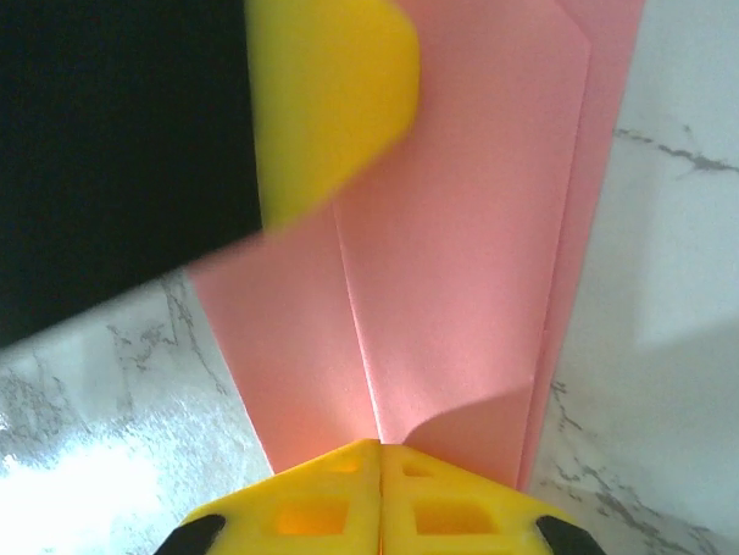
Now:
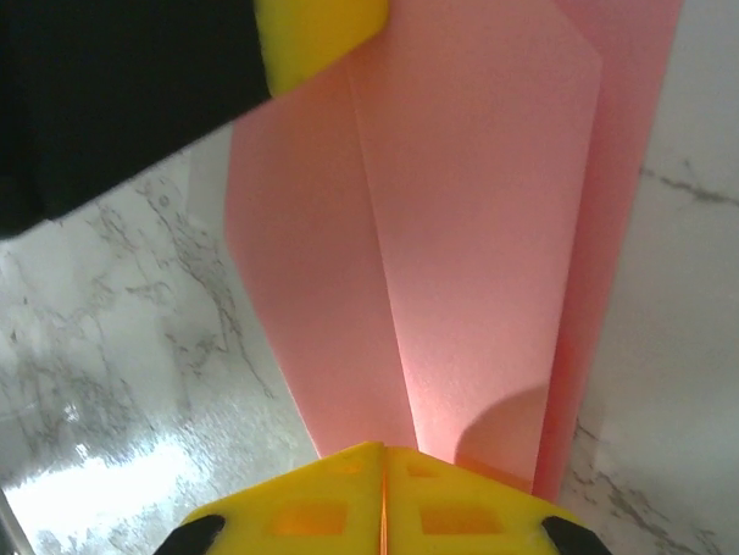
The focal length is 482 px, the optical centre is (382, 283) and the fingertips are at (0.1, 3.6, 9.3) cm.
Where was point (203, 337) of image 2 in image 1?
[148, 327]
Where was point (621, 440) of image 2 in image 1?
[609, 432]
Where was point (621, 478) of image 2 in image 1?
[610, 473]
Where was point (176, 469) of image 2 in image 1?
[115, 475]
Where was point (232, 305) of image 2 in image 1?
[182, 292]
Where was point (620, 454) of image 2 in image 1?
[608, 447]
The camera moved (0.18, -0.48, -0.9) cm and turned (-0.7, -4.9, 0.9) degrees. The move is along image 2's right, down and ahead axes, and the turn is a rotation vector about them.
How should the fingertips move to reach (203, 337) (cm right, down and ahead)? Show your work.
Same point in image 1: (148, 327)
Lens distortion: small
With the camera's turn undone = (148, 327) rotated by (0.7, 4.9, -0.9) degrees = (198, 323)
Parallax in y = 323 - 337 = -14 px
Pixels from centre = 323 - 283 = 40 px
Depth = (focal length * move down - pixels from centre * move ahead) / parallax = (482 * (-0.48) - 40 * (-0.9)) / (-14) = (-231.36 - (-36)) / (-14) = -195.36 / (-14) = 14.0 cm
Right of the camera = (x - centre x) * depth / focal length = (203 - 382) * 14.0 / 482 = -5.2 cm
Down from the camera = (y - centre y) * depth / focal length = (337 - 283) * 14.0 / 482 = 1.6 cm
From the fingertips = (right, down, depth) - fingertips = (-5.2, 1.6, 14.0) - (0.1, 3.6, 9.3) = (-5.3, -2.0, 4.7) cm
Between the fingers? no
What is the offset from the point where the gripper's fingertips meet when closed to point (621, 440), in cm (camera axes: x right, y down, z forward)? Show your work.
Same point in image 1: (609, 432)
Lens distortion: small
With the camera's turn undone = (609, 432) rotated by (0.7, 4.9, -0.9) degrees = (663, 428)
Parallax in x = 663 - 621 = 42 px
Pixels from centre = 663 - 382 = 281 px
Depth = (focal length * move right - pixels from centre * move ahead) / parallax = (482 * 0.18 - 281 * (-0.9)) / 42 = (86.76 - (-252.9)) / 42 = 339.66 / 42 = 8.1 cm
Right of the camera = (x - centre x) * depth / focal length = (621 - 382) * 8.1 / 482 = 4.0 cm
Down from the camera = (y - centre y) * depth / focal length = (440 - 283) * 8.1 / 482 = 2.6 cm
From the fingertips = (right, down, depth) - fingertips = (4.0, 2.6, 8.1) - (0.1, 3.6, 9.3) = (3.9, -1.0, -1.2) cm
Between the fingers? maybe
